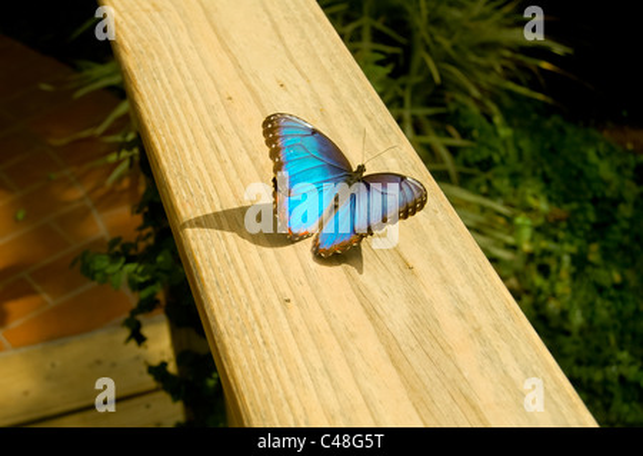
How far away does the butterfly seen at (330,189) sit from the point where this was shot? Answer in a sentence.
I'd say 24.9 inches.

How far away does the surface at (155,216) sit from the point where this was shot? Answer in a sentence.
I'd say 36.1 inches.

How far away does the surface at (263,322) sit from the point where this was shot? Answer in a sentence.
I'd say 20.8 inches.

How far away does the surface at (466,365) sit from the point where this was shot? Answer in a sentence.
I'd say 20.7 inches.

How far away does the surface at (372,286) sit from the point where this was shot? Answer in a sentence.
I'd say 21.6 inches.

